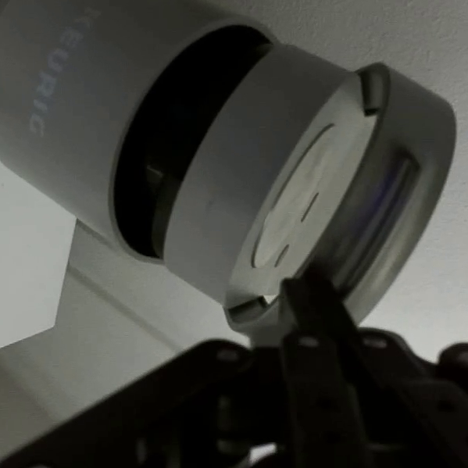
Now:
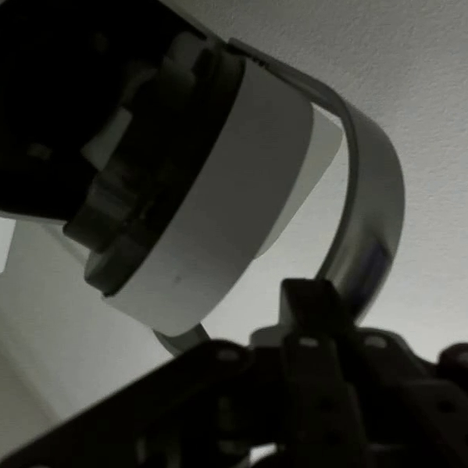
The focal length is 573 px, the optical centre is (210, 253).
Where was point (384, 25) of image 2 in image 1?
[401, 52]
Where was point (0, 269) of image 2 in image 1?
[51, 323]
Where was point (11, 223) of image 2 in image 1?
[62, 278]
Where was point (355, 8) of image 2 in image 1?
[372, 39]
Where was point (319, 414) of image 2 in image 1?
on the gripper
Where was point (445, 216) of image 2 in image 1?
out of view
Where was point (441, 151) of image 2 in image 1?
out of view
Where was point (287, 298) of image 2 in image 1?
on the gripper
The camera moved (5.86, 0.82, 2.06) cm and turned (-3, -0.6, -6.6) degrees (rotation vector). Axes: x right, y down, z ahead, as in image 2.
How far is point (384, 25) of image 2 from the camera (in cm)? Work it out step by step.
Match in image 1: (401, 52)
Lens distortion: small
With the camera's turn undone = (401, 52) rotated by (3, 0.6, 6.6) degrees = (436, 41)
Parallax in x = 436 - 384 = 52 px
Pixels from centre = 436 - 210 = 226 px
Depth = (focal length * move right - pixels from centre * move ahead) / parallax = (573 * 5.86 - 226 * 2.06) / 52 = (3357.78 - 465.56) / 52 = 2892.22 / 52 = 55.6 cm
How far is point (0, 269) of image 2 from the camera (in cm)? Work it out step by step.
Match in image 1: (51, 323)
Lens distortion: small
With the camera's turn undone = (51, 323) rotated by (3, 0.6, 6.6) degrees = (53, 274)
Parallax in x = 53 - 0 = 53 px
Pixels from centre = 53 - 210 = -157 px
Depth = (focal length * move right - pixels from centre * move ahead) / parallax = (573 * 5.86 - (-157) * 2.06) / 53 = (3357.78 - (-323.42)) / 53 = 3681.2 / 53 = 69.5 cm
